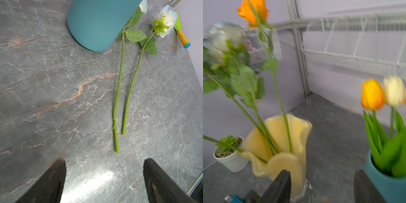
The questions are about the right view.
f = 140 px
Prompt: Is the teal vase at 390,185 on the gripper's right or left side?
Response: Right

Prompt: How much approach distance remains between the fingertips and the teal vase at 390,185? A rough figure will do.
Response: 7 cm

